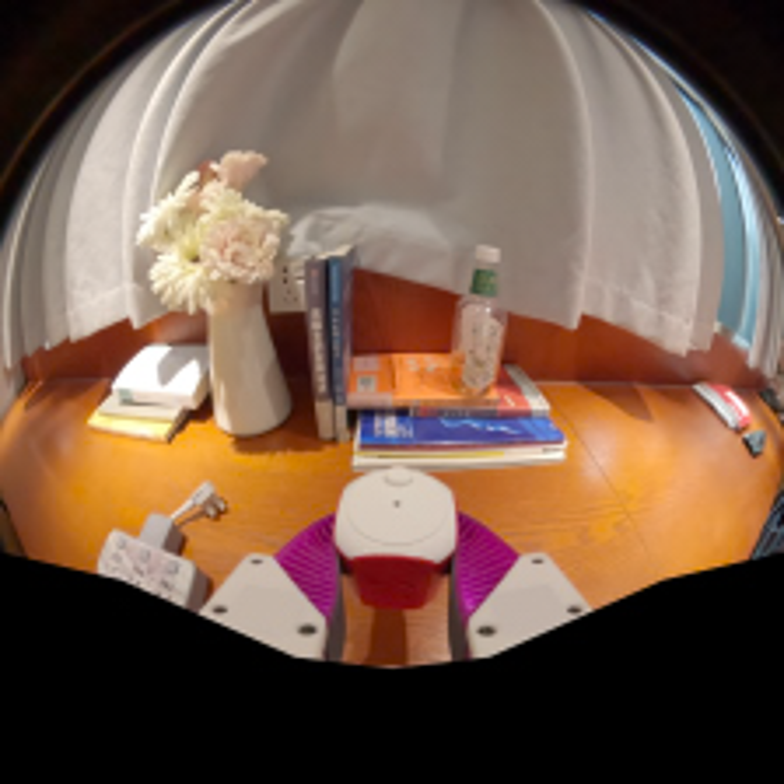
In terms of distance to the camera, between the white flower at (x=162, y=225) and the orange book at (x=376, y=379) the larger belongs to the orange book.
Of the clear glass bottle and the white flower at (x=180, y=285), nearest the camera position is the white flower.
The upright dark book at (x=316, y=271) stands 8.9 in high.
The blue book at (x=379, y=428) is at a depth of 15.6 in.
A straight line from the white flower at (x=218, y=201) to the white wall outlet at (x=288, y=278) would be 6.8 in long.
